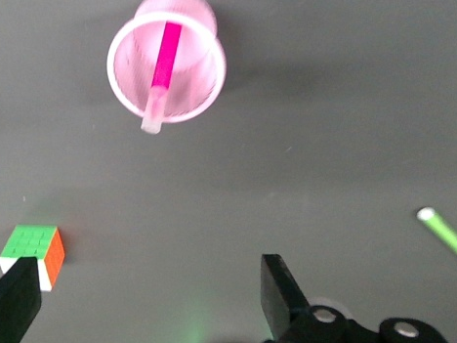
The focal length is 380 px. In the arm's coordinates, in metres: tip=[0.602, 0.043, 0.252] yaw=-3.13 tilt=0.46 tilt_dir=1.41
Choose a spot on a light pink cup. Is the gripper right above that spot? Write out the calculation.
Light pink cup: at (197, 78)
Where the gripper would land: (183, 78)
Error right in the image ≈ 0.014 m
Error up in the image ≈ 0.004 m
Image right, in the arm's axes = (cos(yaw), sin(yaw)) = (cos(-3.13), sin(-3.13)) = (-1.000, -0.012)
Image up, in the arm's axes = (-sin(yaw), cos(yaw)) = (0.012, -1.000)
Move = error right · image right + error up · image up = 0.014 · (-1.000, -0.012) + 0.004 · (0.012, -1.000) = (-0.014, -0.004) m
New position = tip + move = (0.602, 0.043) + (-0.014, -0.004) = (0.588, 0.039) m
Length of the move = √((-0.014)² + (-0.004)²) = 0.015 m
Lined up (within 0.02 m)? 0.015 < 0.02, so yes
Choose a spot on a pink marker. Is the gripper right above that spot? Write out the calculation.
Pink marker: at (163, 73)
Where the gripper would land: (183, 78)
Error right in the image ≈ -0.013 m
Error up in the image ≈ 0.025 m
Image right, in the arm's axes = (cos(yaw), sin(yaw)) = (cos(-3.13), sin(-3.13)) = (-1.000, -0.012)
Image up, in the arm's axes = (-sin(yaw), cos(yaw)) = (0.012, -1.000)
Move = error right · image right + error up · image up = -0.013 · (-1.000, -0.012) + 0.025 · (0.012, -1.000) = (0.013, -0.025) m
New position = tip + move = (0.602, 0.043) + (0.013, -0.025) = (0.615, 0.018) m
Length of the move = √(0.013² + (-0.025)²) = 0.028 m
Lined up (within 0.02 m)? 0.028 ≥ 0.02, so no
